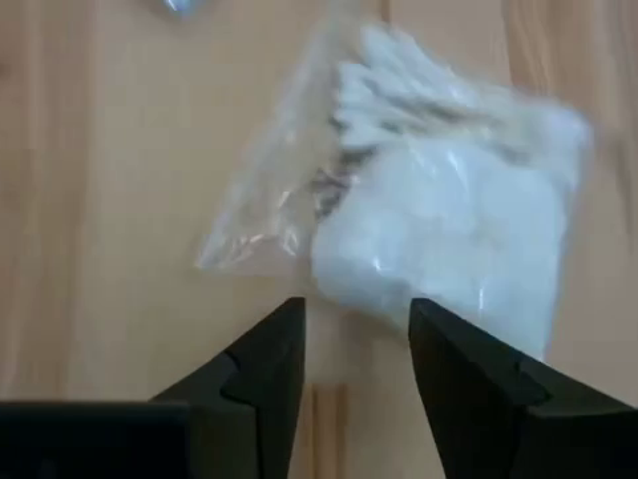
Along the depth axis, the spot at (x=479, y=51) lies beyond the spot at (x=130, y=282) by 1.3 inches.
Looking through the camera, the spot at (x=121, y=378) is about 4.5 inches away.
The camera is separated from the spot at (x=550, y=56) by 6.2 inches.
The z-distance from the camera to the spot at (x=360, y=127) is 5.3 inches.
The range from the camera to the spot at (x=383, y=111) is 5.4 inches.
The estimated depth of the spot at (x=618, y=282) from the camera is 5.8 inches.
